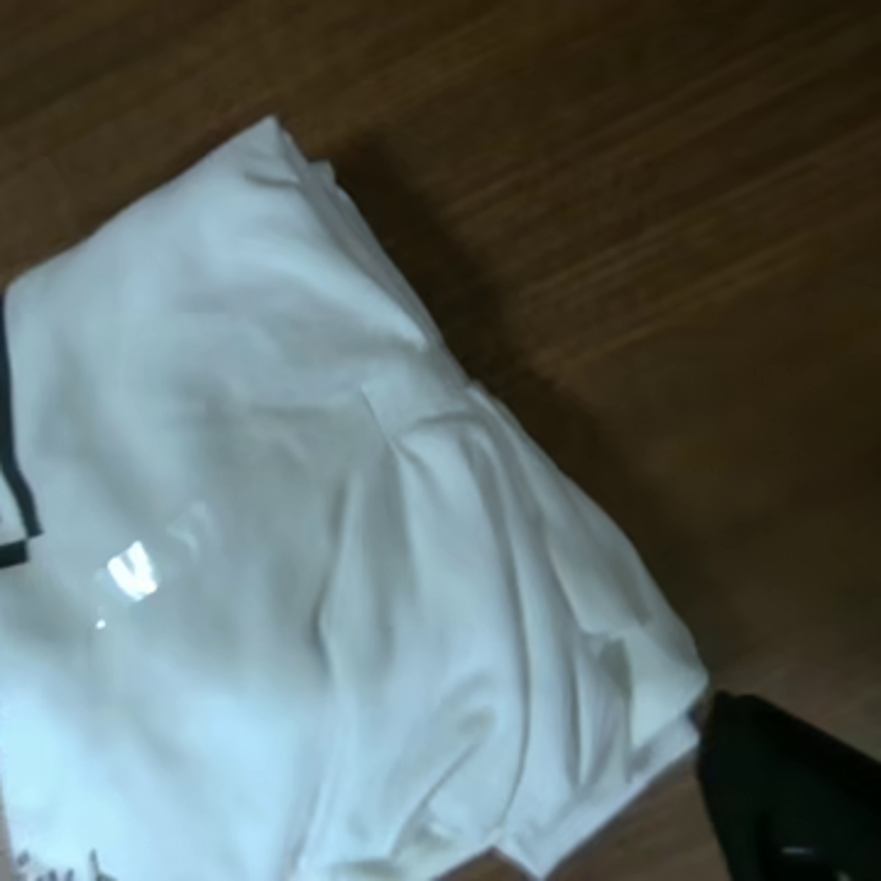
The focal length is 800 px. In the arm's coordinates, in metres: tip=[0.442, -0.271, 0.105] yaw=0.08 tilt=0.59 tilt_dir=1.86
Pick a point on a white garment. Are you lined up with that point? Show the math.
White garment: pixel (348, 676)
Going straight down, the gripper lands at: (406, 647)
Offset right in the image ≈ -0.014 m
Offset up in the image ≈ -0.007 m
Image right, in the arm's axes = (cos(yaw), sin(yaw)) = (cos(0.08), sin(0.08)) = (0.997, 0.080)
Image up, in the arm's axes = (-sin(yaw), cos(yaw)) = (-0.080, 0.997)
Move = offset right · image right + offset up · image up = -0.014 · (0.997, 0.080) + (-0.007) · (-0.080, 0.997) = (-0.013, -0.008) m
Target = tip + move = (0.442, -0.271) + (-0.013, -0.008) = (0.429, -0.279) m
Length of the move = √((-0.013)² + (-0.008)²) = 0.015 m
Lined up (within 0.02 m)? 0.015 < 0.02, so yes
